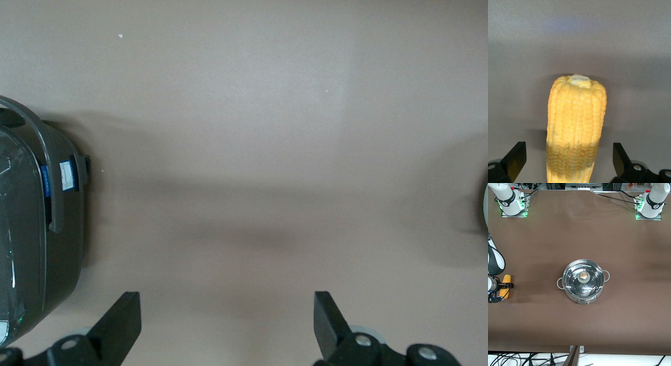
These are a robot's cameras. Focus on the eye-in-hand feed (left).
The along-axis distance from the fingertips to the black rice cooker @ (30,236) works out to 0.26 meters.
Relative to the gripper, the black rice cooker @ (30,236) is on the left.
